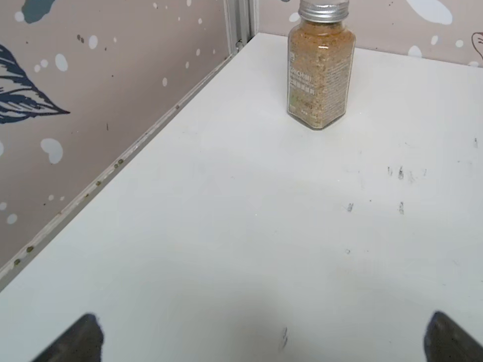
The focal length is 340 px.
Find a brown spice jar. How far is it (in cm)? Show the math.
Pixel: (319, 40)
Opposite edges: (288, 55), (351, 64)
Apparent size = sqrt((351 - 288)^2 + (64 - 55)^2) = 64 px
Physical size ≈ 5.9 cm
Distance from the camera = focal length * physical size / apparent size = 340 * 5.9 / 64 = 31.3 cm
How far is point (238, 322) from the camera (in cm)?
20.7
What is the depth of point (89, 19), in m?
0.32
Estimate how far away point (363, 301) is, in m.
0.21
